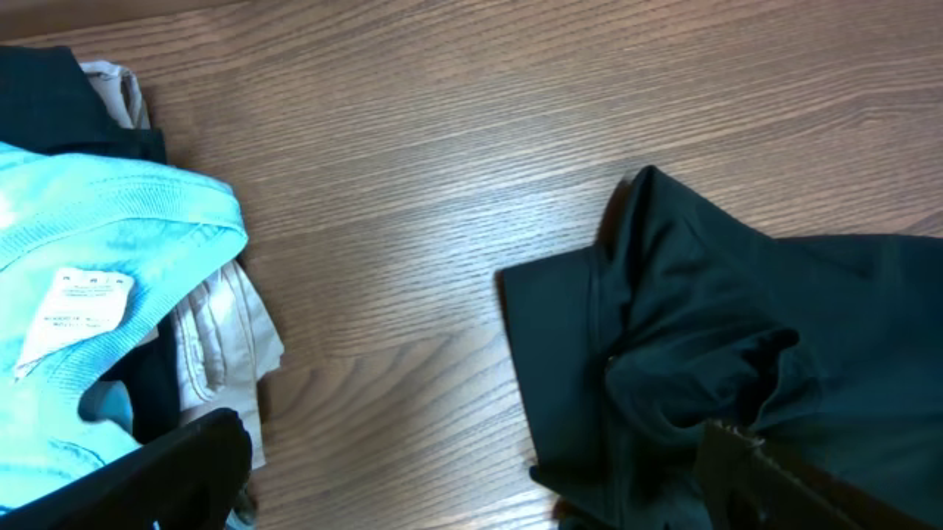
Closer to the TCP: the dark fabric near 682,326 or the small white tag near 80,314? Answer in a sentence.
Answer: That would be the small white tag.
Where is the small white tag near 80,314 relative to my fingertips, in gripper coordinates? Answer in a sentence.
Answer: Go 0.154 m left, 0.027 m down and 0.088 m forward.
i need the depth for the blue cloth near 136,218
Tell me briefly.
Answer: Estimated at 0.214 m.
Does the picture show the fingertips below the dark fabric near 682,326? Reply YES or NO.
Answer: YES.
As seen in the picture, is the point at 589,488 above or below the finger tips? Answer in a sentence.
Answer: In the picture, the point at 589,488 is below the finger tips.
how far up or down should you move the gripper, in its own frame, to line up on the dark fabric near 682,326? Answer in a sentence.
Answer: The up/down offset of the dark fabric near 682,326 from the tool axis, in the gripper frame, is 0.114 m down.
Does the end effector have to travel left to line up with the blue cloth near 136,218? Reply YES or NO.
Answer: YES
